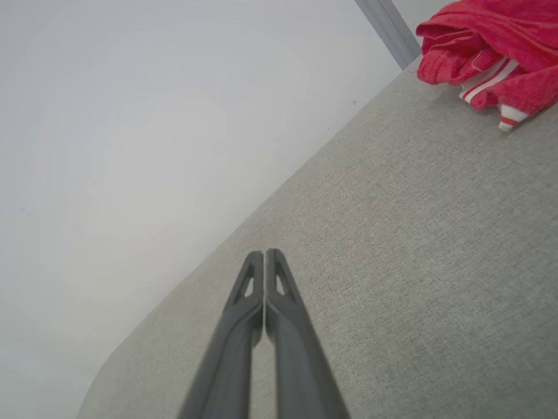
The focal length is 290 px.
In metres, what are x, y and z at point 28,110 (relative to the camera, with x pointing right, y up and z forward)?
(-0.477, 0.189, 0.496)

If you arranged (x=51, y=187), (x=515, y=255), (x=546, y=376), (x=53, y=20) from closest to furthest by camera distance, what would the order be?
(x=546, y=376), (x=515, y=255), (x=53, y=20), (x=51, y=187)

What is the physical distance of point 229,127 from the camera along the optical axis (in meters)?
0.592

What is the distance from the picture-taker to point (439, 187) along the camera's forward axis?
0.226m

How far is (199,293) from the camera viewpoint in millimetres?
414

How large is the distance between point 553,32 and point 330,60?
0.409m

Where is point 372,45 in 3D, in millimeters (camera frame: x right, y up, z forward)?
(179, 314, 554)

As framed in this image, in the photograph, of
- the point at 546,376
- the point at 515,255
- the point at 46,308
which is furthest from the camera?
the point at 46,308

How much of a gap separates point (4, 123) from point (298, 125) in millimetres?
581

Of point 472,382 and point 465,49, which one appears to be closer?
point 472,382

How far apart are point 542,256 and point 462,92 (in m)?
0.166

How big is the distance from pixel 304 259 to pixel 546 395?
0.608 feet

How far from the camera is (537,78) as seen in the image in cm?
19.2

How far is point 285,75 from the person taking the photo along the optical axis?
0.560 m

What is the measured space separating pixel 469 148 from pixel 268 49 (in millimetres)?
432

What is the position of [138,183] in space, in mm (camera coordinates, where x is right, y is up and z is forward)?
(-313, 59, 614)

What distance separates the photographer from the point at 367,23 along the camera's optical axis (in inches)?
21.11

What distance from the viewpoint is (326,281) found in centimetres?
24.6

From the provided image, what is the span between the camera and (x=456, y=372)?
0.499 ft

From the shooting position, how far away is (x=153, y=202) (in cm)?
64.3

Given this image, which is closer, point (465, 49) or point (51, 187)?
point (465, 49)

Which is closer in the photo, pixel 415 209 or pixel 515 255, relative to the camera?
pixel 515 255

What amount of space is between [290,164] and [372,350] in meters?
0.498
